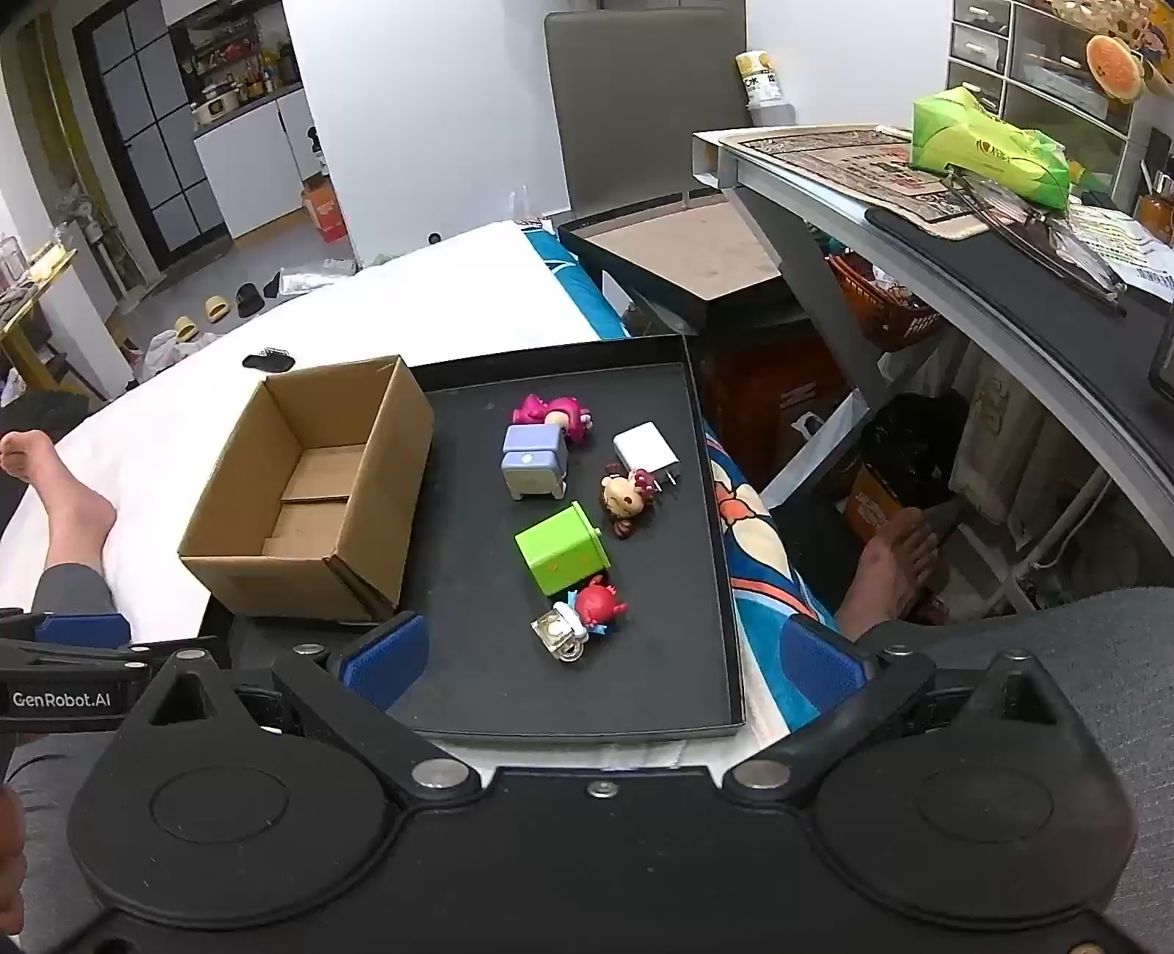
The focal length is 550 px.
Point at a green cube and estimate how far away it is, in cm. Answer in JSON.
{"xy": [560, 548], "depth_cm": 35.9}
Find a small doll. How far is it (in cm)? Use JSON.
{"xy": [625, 494], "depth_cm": 40.0}
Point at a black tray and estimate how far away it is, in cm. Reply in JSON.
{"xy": [666, 677], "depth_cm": 34.7}
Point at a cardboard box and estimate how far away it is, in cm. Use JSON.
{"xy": [299, 525], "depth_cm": 44.6}
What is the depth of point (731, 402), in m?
0.799
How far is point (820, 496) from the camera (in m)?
0.805
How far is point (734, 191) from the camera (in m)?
0.381
